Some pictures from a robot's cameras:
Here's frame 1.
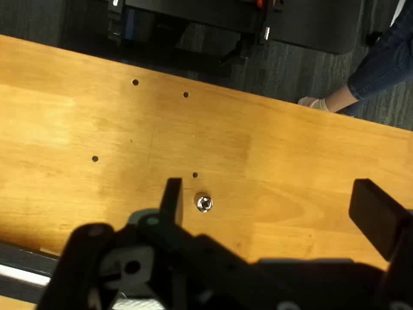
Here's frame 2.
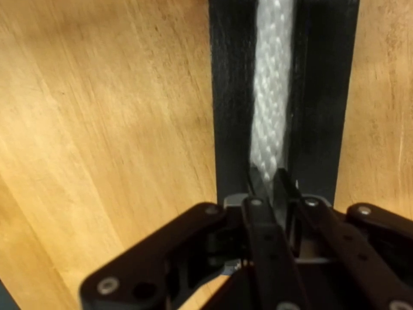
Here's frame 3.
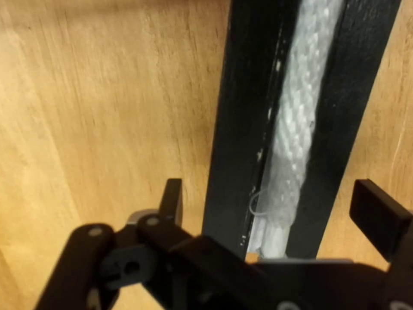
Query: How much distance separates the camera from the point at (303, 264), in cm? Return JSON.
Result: {"value_cm": 9.5}
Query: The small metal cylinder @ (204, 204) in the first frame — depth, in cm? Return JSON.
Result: {"value_cm": 52.4}
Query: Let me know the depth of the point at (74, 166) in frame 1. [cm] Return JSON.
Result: {"value_cm": 48.5}
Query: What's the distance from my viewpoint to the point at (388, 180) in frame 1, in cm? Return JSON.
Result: {"value_cm": 62.1}
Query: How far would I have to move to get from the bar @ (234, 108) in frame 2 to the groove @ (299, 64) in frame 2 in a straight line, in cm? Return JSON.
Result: {"value_cm": 3.7}
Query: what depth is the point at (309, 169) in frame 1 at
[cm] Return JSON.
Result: {"value_cm": 57.8}
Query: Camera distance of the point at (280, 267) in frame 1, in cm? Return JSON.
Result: {"value_cm": 9.3}
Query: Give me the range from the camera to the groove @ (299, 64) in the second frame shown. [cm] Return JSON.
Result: {"value_cm": 14.9}
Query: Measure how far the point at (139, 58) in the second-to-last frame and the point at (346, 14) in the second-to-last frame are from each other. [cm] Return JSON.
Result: {"value_cm": 13.3}
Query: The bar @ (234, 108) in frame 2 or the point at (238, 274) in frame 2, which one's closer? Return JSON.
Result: {"value": "point at (238, 274) in frame 2"}
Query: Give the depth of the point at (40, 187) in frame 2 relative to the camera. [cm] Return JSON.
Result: {"value_cm": 27.1}
